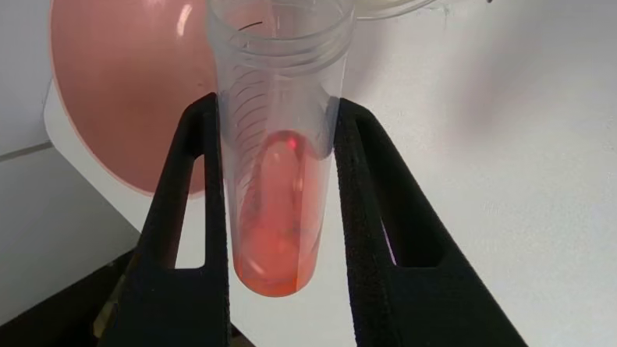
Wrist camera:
Prompt: What's the z-distance of the spot at column 1, row 331 from the camera?
Response: 0.794 meters

Prompt: What is the direct line distance between the spot at column 273, row 153 and the red tube at column 276, row 165?
Response: 0.004 meters

Prompt: How far into the scene is the spot at column 60, row 142, counting from the camera?
Response: 0.401 meters

Prompt: From where this photo was taken, how far away is the spot at column 128, row 166?
Response: 0.275 meters

Prompt: Give me the range from the camera to the red tube at column 276, row 165.
Response: 0.121 meters

